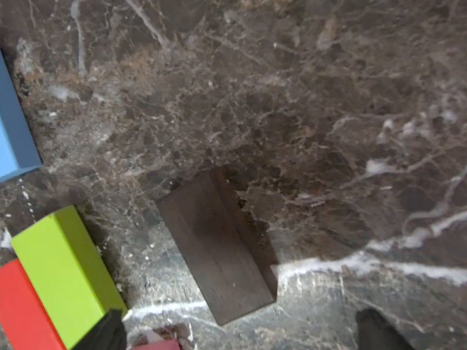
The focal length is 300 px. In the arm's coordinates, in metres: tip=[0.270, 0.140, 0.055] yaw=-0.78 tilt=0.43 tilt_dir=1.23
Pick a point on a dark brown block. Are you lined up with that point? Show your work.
Dark brown block: pixel (214, 236)
Going straight down, the gripper lands at: (255, 281)
Offset right in the picture ~ -0.018 m
Offset up in the picture ~ 0.018 m
Picture right, in the arm's axes = (cos(yaw), sin(yaw)) = (cos(-0.78), sin(-0.78)) = (0.711, -0.703)
Picture up, in the arm's axes = (-sin(yaw), cos(yaw)) = (0.703, 0.711)
Move = offset right * picture right + offset up * picture up = -0.018 * (0.711, -0.703) + 0.018 * (0.703, 0.711) = (0.000, 0.025) m
Goal = tip + move = (0.270, 0.140) + (0.000, 0.025) = (0.270, 0.165) m
Distance to move = sqrt(0.000**2 + 0.025**2) = 0.025 m
Lined up (within 0.02 m)? 0.025 >= 0.02, so no
